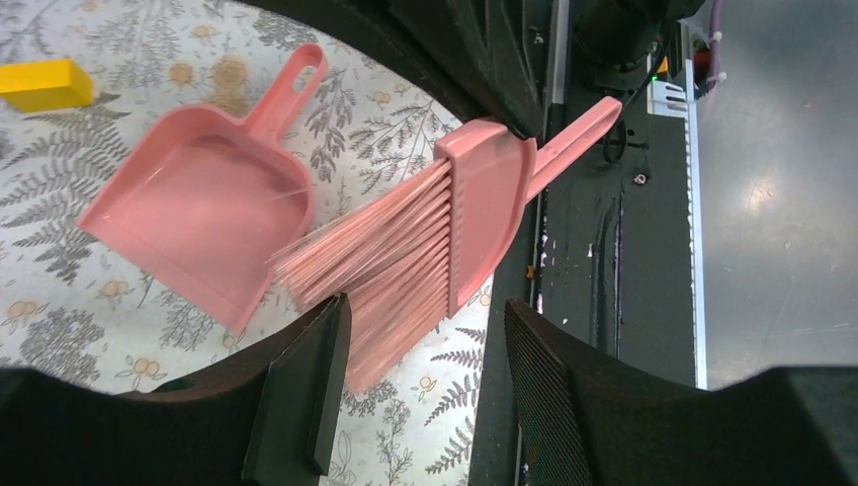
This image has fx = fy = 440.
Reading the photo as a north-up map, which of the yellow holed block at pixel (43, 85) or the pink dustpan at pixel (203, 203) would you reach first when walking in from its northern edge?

The yellow holed block

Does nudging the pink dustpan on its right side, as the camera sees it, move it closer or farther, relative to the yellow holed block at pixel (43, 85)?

Closer

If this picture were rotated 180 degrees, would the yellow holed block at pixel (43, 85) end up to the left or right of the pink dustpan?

Right

